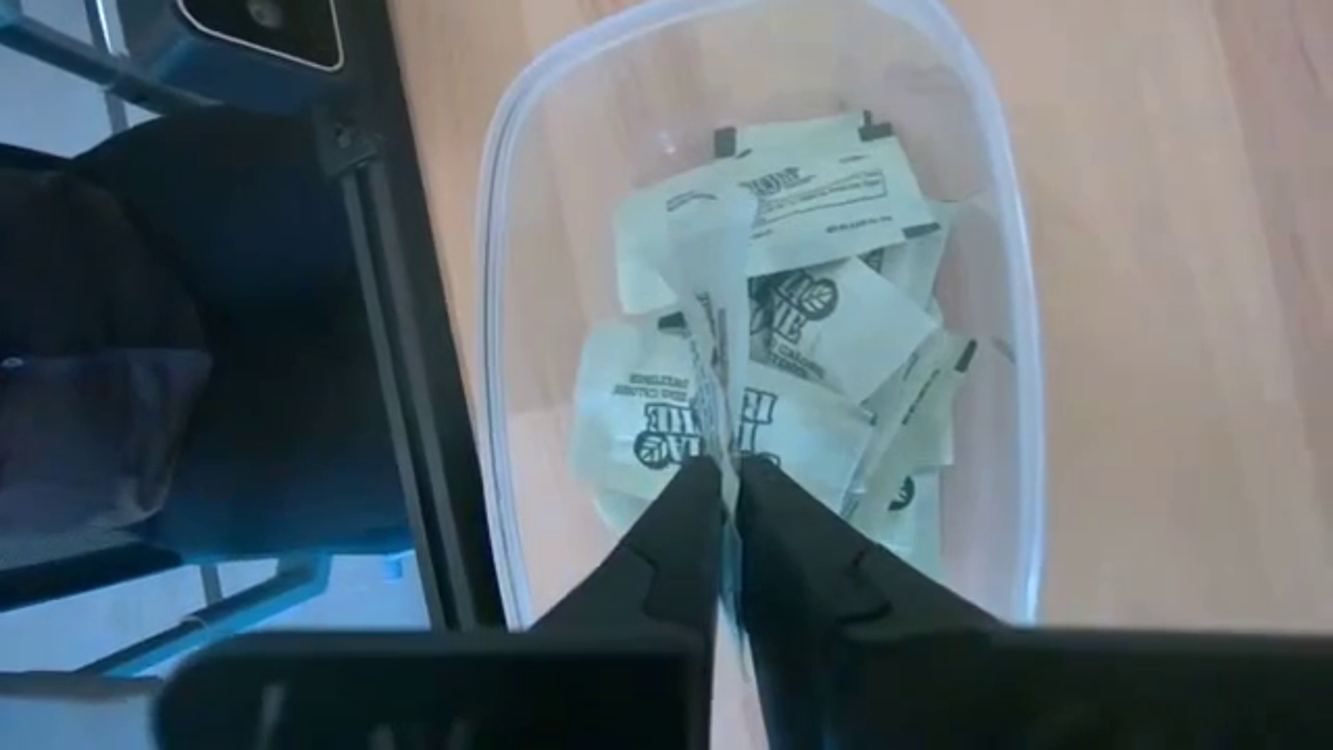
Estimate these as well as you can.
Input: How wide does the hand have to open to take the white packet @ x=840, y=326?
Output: roughly 2.9 cm
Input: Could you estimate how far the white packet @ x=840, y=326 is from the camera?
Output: roughly 12.9 cm
